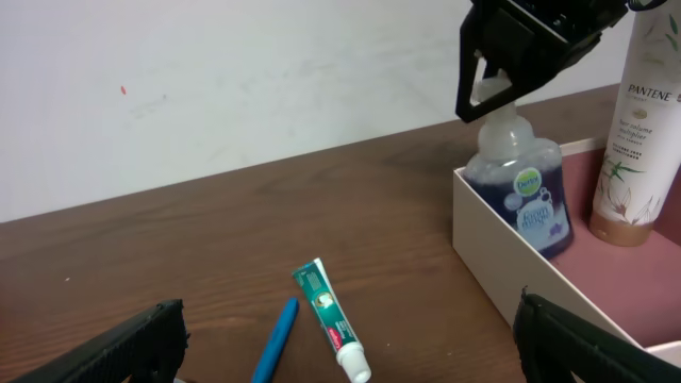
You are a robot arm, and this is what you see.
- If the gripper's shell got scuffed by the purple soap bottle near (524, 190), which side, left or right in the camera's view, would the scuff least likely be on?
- left
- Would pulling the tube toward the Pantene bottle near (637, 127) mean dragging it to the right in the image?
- yes
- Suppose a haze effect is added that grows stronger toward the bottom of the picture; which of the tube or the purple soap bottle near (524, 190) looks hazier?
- the tube
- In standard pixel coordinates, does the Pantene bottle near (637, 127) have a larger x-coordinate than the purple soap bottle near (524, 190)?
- yes
